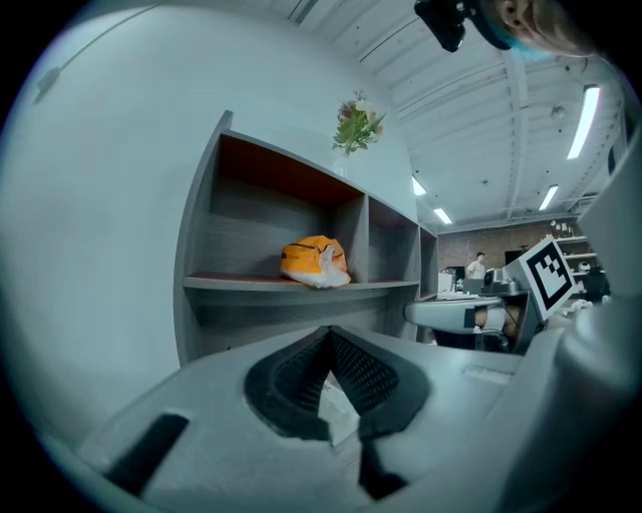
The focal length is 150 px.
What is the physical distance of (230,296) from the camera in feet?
0.861

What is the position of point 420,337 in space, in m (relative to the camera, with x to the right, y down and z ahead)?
(0.487, 0.409, 0.626)

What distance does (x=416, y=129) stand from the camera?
145.6cm

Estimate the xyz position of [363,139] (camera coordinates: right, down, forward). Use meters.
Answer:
(0.119, -0.343, 0.374)

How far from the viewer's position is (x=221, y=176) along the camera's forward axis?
25.9 centimetres

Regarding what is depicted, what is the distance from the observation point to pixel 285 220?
1.123 ft

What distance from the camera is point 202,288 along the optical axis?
148mm

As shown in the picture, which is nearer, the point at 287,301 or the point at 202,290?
the point at 202,290

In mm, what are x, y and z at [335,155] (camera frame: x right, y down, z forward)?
(41, -340, 458)

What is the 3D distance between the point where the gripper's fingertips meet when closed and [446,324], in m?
0.115

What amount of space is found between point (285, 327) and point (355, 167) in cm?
56.6

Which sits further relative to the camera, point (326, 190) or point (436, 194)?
point (436, 194)

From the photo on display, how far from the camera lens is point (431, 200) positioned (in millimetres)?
3131

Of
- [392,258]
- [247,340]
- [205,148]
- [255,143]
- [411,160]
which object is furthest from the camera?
[411,160]

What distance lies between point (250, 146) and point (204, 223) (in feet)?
0.490

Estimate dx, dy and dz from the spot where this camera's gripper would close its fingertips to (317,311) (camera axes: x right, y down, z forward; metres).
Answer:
(-0.023, 0.092, 0.271)

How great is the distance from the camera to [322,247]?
0.232 meters

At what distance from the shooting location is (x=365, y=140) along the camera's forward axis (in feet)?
1.245

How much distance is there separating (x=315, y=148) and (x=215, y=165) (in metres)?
0.326

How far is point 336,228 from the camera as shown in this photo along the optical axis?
0.400m

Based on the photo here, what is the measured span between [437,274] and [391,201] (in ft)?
1.349

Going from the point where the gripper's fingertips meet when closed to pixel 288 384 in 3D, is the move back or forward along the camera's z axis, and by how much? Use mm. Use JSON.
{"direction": "back", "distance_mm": 53}

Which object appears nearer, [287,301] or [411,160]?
[287,301]

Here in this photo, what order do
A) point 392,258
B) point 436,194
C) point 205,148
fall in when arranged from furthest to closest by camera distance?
point 436,194 > point 392,258 > point 205,148

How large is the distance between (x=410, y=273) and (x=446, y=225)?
5.497 meters

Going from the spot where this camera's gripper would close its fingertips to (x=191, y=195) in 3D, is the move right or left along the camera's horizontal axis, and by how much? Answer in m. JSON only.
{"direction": "left", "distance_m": 0.167}

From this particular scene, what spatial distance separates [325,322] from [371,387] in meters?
0.357
